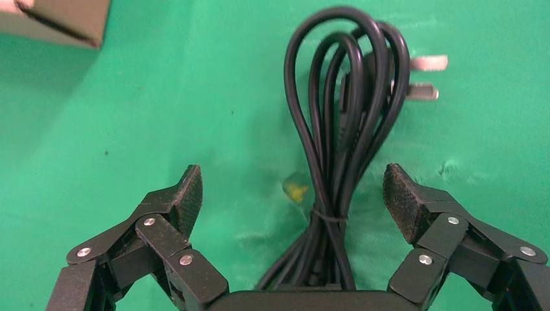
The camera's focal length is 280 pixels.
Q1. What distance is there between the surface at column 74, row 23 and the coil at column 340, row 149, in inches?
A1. 6.7 inches

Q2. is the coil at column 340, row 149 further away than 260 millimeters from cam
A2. no

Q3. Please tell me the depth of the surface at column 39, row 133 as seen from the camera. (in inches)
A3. 8.3 inches

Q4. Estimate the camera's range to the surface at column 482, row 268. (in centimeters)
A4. 9.7 centimeters

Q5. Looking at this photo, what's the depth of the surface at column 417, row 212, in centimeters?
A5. 11.8 centimeters

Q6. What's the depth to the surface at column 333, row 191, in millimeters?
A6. 141 millimeters

